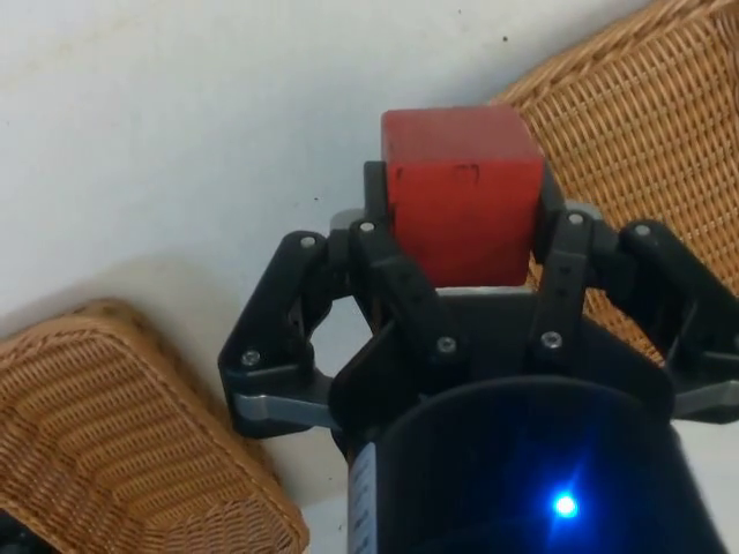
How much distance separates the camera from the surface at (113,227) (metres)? Roughly 0.476 m.
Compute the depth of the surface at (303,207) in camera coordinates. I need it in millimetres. Roughly 471 mm.
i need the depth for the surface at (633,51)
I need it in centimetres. Roughly 40.4 cm.
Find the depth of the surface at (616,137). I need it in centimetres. Roughly 43.3 cm.
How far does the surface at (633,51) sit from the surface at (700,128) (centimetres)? Roughly 7.1 cm.
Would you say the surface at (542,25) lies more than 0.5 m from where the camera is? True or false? False.
